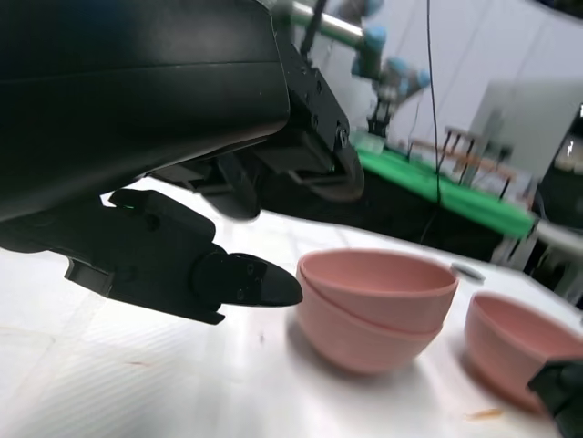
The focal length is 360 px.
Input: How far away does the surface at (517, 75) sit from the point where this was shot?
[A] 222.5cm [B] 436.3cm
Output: A
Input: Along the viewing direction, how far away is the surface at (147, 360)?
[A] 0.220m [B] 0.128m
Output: A
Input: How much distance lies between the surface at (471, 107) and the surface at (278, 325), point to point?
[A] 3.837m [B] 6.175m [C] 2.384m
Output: C
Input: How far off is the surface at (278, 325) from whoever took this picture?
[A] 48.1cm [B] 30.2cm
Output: B
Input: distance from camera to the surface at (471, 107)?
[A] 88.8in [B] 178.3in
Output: A
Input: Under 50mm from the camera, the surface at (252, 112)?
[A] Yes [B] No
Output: B
